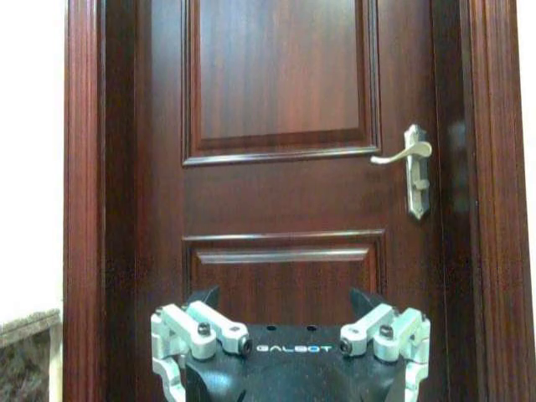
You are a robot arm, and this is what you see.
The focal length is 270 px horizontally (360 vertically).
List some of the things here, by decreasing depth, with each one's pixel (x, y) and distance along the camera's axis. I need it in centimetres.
brown wooden door: [260, 123], 62.5 cm
silver door handle: [416, 152], 54.1 cm

